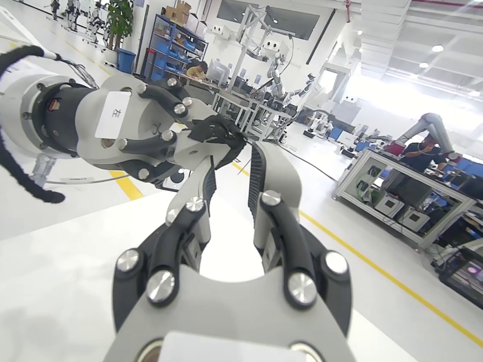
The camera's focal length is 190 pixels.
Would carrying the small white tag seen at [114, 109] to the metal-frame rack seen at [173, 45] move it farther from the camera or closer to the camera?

farther

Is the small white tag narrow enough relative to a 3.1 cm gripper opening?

Yes.

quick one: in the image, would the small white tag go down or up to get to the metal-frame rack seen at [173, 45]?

up

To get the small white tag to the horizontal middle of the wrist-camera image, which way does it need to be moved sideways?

right

